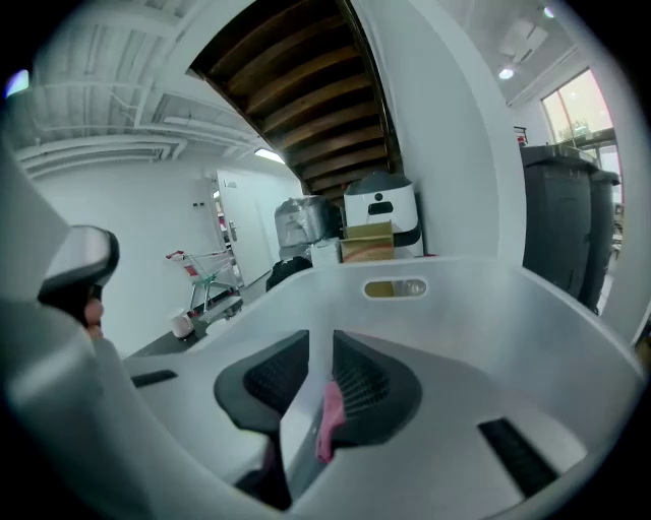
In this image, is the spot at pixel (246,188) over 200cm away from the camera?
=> Yes
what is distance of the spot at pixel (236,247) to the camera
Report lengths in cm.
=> 232cm
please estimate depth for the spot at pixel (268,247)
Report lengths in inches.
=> 124in
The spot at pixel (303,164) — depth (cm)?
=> 186cm
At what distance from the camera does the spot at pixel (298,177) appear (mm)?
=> 2005mm
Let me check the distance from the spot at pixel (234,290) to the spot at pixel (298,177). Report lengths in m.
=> 2.04m
